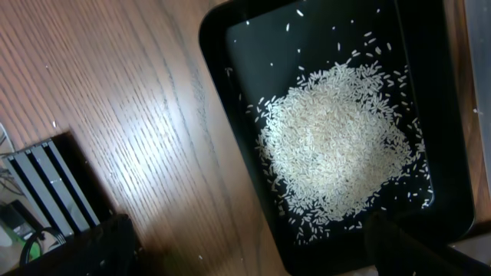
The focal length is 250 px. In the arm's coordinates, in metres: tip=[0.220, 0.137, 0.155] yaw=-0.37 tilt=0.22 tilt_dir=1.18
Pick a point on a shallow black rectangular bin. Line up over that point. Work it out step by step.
Shallow black rectangular bin: at (244, 53)
Where the gripper would land: (245, 134)
Offset right in the image ≈ -0.002 m
Offset up in the image ≈ 0.077 m
Image right, in the arm's axes = (cos(yaw), sin(yaw)) = (cos(-0.37), sin(-0.37)) = (0.932, -0.362)
Image up, in the arm's axes = (-sin(yaw), cos(yaw)) = (0.362, 0.932)
Move = offset right × image right + offset up × image up = -0.002 × (0.932, -0.362) + 0.077 × (0.362, 0.932) = (0.026, 0.072) m
Goal = tip + move = (0.220, 0.137) + (0.026, 0.072) = (0.246, 0.209) m
Distance to move = √(0.026² + 0.072²) = 0.077 m
Already lined up (within 0.02 m)? 0.077 ≥ 0.02, so no
